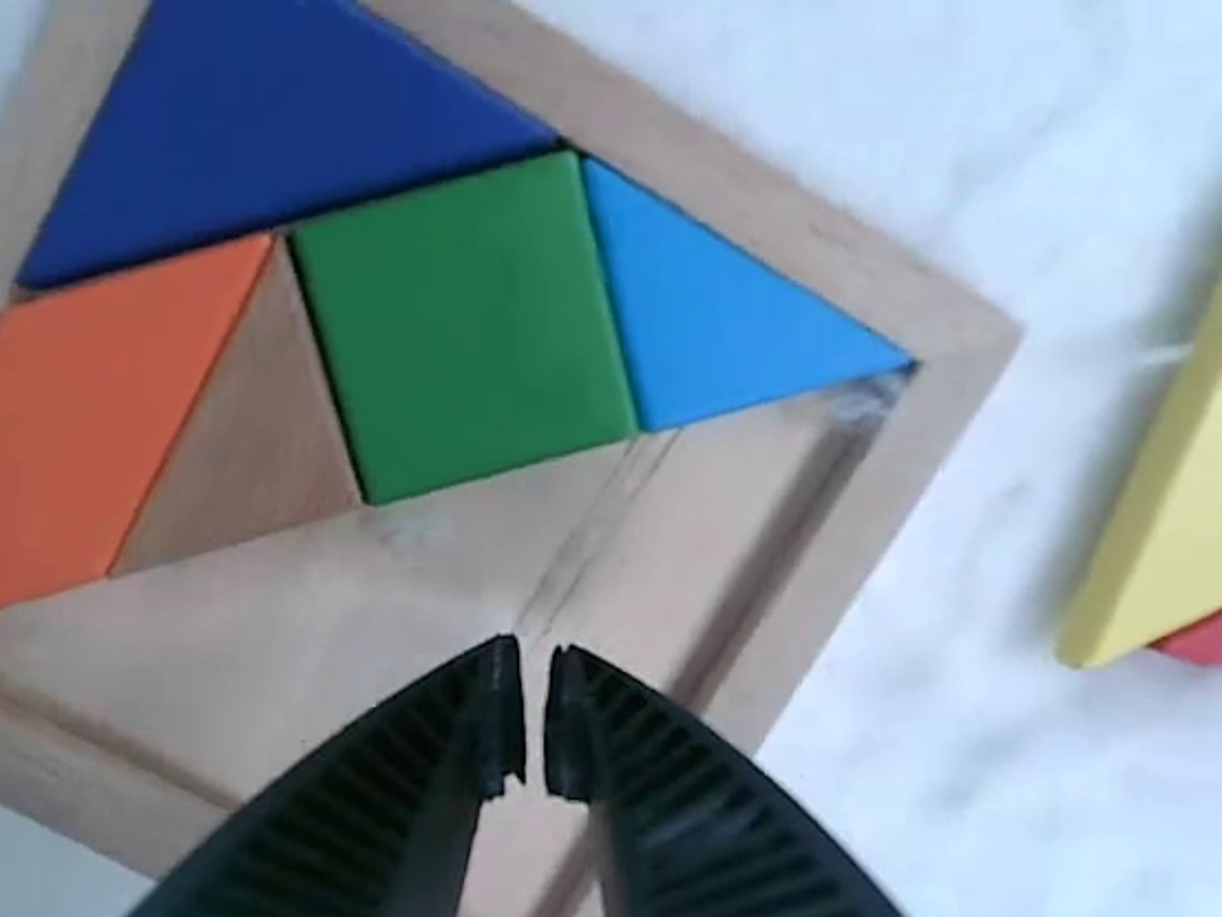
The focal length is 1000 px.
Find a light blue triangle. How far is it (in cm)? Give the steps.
Location: (719, 299)
Edges: (645, 424), (749, 257)
Size in the image = sqrt((749 - 645)**2 + (424 - 257)**2) = 197 px
True size ~ 2.5 cm
Depth = focal length * true size / size in the image = 1000 * 2.5 / 197 = 12.7 cm
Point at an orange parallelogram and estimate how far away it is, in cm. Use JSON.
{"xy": [47, 465], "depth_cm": 13.2}
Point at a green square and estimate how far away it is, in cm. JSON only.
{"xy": [467, 321], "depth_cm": 12.9}
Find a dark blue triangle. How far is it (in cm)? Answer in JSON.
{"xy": [268, 113], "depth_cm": 12.6}
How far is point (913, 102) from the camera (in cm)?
13.5
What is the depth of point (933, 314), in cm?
13.1
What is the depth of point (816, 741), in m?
0.150
